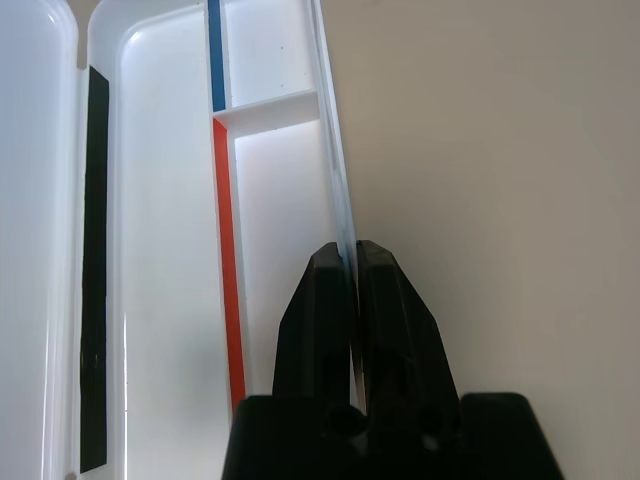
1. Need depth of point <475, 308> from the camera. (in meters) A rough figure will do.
Somewhere near 0.13 meters.
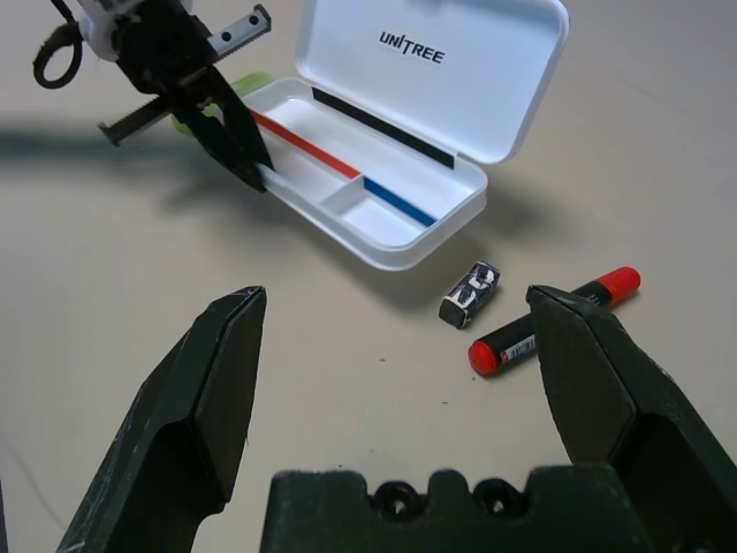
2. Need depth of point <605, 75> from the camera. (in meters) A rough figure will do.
Somewhere near 0.48 meters.
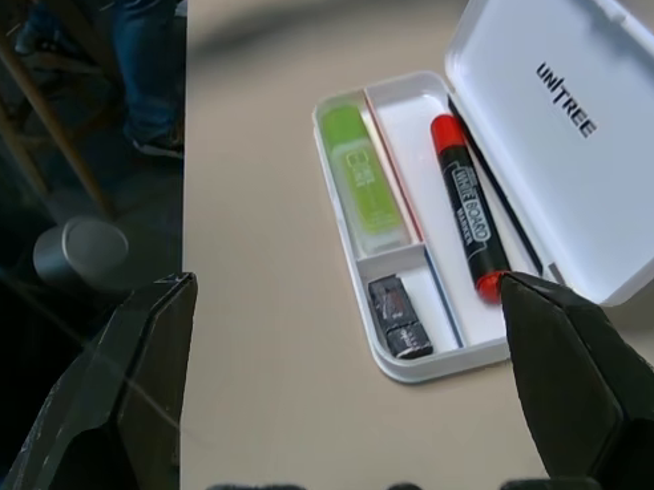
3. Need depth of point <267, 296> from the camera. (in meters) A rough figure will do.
Somewhere near 0.27 meters.
